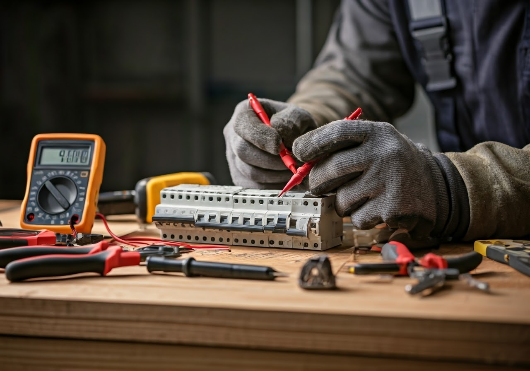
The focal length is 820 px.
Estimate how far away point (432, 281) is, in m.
0.712
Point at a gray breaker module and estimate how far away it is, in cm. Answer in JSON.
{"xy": [248, 218], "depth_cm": 88.3}
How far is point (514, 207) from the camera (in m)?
0.888
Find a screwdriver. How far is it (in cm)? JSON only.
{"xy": [211, 268], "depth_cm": 75.1}
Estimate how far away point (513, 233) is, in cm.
90.1
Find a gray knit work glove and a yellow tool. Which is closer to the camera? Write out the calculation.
Gray knit work glove: pixel (378, 179), depth ≈ 83.6 cm
Yellow tool: pixel (147, 194), depth ≈ 106.2 cm
Compare the depths: 83.6 < 106.2
Answer: gray knit work glove
